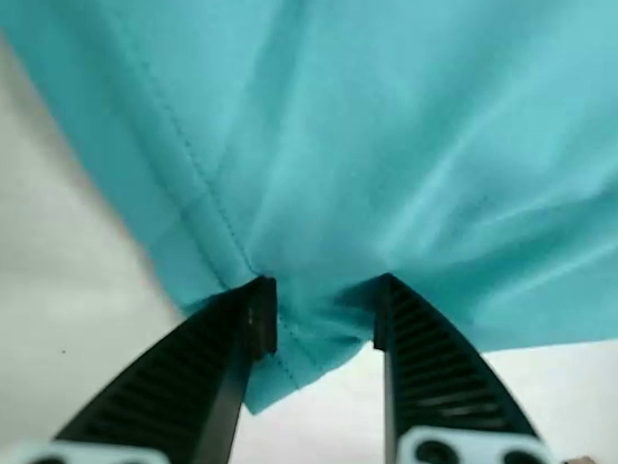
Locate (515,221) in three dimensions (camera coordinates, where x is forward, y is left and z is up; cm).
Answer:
(13.3, -5.4, 0.3)

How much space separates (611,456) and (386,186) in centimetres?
16.9

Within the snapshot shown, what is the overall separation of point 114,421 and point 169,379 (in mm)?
12

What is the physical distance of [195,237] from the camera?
11.5 cm

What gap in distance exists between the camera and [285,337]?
138mm

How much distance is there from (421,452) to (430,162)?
0.217 feet

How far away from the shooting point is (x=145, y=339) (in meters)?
0.127

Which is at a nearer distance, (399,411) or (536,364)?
(399,411)

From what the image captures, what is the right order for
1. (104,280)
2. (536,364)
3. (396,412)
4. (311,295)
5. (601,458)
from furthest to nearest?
1. (601,458)
2. (536,364)
3. (311,295)
4. (104,280)
5. (396,412)

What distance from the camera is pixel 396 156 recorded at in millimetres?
119

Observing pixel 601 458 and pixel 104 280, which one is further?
pixel 601 458

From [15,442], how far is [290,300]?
0.091m

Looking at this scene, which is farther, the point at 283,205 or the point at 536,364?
the point at 536,364

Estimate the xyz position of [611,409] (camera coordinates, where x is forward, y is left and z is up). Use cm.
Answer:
(18.3, -10.8, -6.3)

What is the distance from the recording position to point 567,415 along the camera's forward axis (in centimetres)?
18.1

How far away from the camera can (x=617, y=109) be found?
0.120 metres

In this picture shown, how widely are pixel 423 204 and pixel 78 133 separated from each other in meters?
0.079

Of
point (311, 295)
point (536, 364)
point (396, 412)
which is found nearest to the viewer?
point (396, 412)

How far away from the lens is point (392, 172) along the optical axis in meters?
0.120

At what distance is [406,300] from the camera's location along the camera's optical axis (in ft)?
0.390

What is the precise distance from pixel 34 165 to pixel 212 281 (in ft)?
0.151

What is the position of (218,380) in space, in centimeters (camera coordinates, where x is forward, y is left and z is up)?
(9.5, 1.7, -2.8)

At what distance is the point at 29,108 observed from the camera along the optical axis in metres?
0.088
